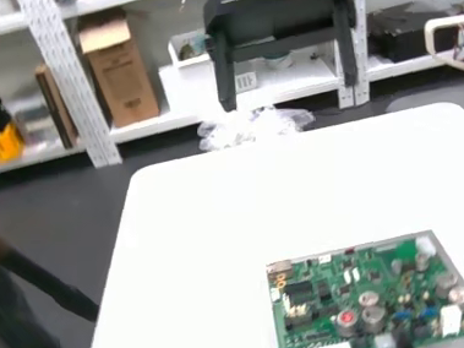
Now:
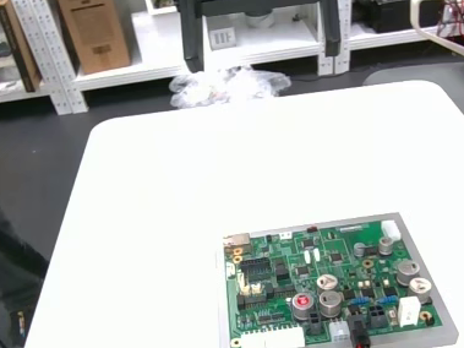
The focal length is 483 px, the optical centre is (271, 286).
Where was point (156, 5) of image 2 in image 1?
[180, 58]
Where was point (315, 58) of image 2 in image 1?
[335, 92]
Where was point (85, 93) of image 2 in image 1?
[118, 145]
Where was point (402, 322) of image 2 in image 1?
[444, 332]
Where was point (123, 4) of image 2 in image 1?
[149, 60]
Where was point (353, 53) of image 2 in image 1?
[372, 84]
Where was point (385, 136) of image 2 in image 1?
[411, 159]
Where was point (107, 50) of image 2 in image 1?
[137, 104]
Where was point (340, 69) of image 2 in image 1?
[361, 100]
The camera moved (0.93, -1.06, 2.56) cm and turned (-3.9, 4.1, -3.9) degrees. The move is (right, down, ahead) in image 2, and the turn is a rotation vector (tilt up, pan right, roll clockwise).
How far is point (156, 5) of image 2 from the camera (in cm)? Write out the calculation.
Match in image 1: (180, 58)
Lens distortion: small
Without the rotation = (180, 58) rotated by (3.9, -4.1, 3.9) degrees = (157, 5)
Parallax in x = 157 - 156 = 1 px, too small to triangulate
Depth by eye ≈ 236.6 cm
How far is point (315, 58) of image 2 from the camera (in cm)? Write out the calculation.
Match in image 1: (335, 92)
Lens distortion: small
Without the rotation = (335, 92) rotated by (3.9, -4.1, 3.9) degrees = (316, 58)
Parallax in x = 316 - 315 = 1 px, too small to triangulate
Depth by eye ≈ 266.5 cm
